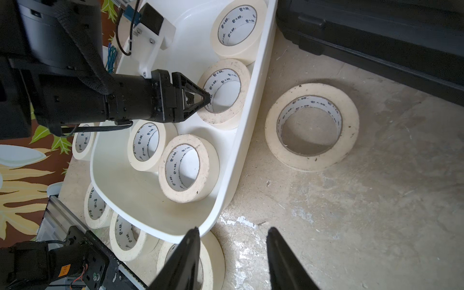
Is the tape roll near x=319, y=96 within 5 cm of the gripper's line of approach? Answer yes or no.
No.
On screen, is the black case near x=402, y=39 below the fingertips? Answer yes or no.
No.
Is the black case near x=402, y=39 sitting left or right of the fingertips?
right
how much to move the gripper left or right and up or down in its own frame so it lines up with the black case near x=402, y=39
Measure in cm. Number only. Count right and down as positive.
[17.4, -10.3]
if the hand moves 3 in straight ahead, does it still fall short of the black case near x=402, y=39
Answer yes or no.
Yes.
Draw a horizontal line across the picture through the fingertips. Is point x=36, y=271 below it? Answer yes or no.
Yes.
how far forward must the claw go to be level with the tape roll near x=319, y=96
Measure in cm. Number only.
16.5
